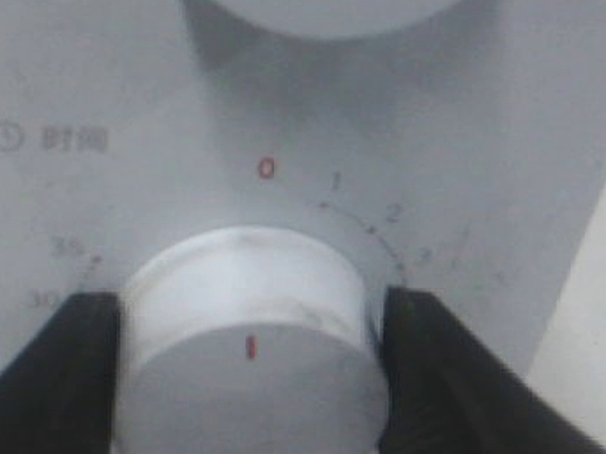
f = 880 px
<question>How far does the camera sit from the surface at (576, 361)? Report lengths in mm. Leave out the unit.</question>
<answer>297</answer>
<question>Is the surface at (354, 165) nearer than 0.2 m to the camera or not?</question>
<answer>yes</answer>
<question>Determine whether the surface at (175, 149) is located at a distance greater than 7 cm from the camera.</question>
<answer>yes</answer>
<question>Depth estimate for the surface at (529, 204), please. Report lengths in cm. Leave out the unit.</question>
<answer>12.4</answer>
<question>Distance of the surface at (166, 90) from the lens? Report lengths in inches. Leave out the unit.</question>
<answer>4.1</answer>
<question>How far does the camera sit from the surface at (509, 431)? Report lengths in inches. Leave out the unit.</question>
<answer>3.4</answer>
